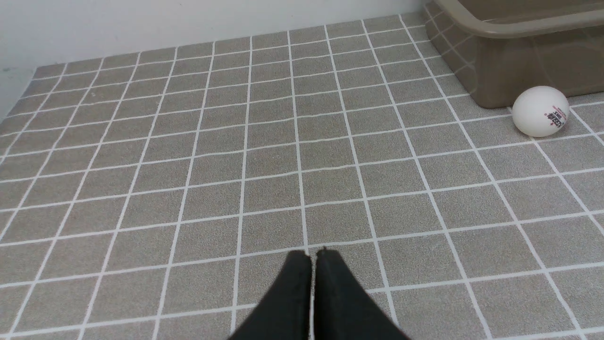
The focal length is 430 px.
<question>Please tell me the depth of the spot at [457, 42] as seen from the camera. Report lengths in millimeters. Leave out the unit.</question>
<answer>381</answer>
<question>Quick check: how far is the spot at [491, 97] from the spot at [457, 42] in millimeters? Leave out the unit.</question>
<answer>57</answer>
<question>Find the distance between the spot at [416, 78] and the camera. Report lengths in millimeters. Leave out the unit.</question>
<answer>443</answer>
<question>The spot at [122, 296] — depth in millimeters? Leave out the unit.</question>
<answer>270</answer>
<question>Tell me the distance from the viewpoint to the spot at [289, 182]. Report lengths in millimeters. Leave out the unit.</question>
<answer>339</answer>
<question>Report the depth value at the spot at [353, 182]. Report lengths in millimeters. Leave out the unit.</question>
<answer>333</answer>
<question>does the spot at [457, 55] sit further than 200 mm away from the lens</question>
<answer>Yes.</answer>
